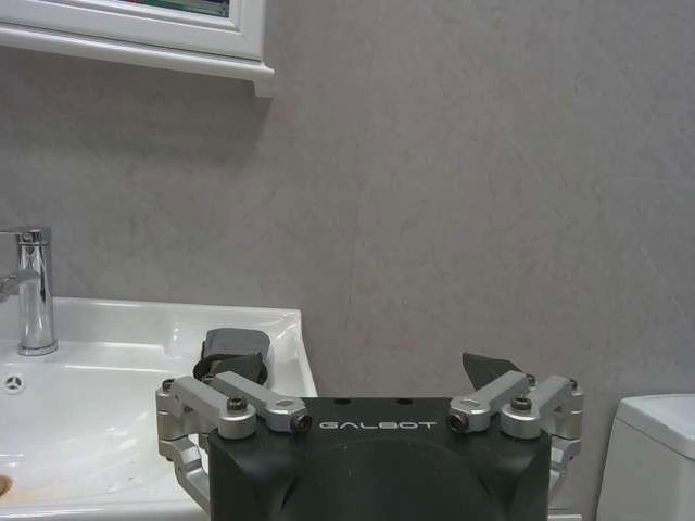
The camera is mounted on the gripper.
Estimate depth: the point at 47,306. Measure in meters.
0.640
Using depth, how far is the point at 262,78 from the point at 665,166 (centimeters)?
82.4
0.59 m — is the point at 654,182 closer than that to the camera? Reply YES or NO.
NO.
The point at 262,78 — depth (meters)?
0.623
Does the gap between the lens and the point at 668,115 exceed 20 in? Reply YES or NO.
YES.
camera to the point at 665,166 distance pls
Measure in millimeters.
862
